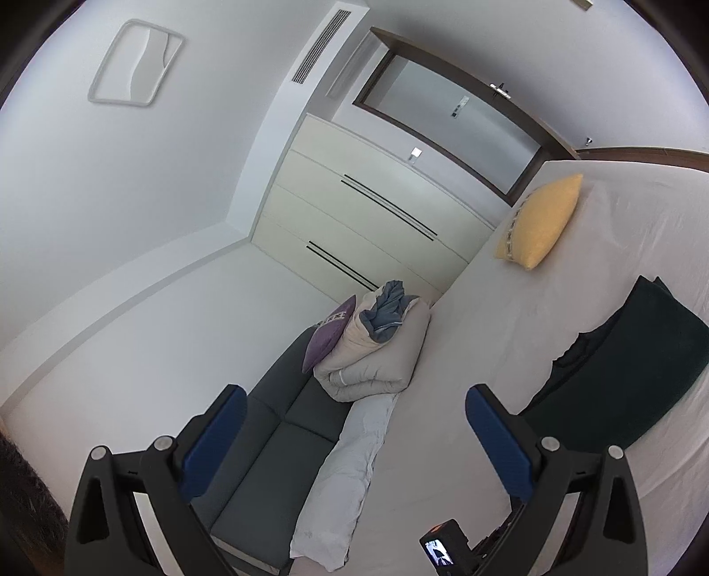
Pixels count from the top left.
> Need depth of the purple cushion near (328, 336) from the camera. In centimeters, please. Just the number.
151.7
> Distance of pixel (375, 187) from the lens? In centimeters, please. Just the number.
235.2
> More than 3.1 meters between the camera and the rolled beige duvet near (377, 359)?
no
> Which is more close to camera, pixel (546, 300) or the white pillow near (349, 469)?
pixel (546, 300)
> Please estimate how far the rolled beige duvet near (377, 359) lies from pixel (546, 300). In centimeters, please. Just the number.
92.8
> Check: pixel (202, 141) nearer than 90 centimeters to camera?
no
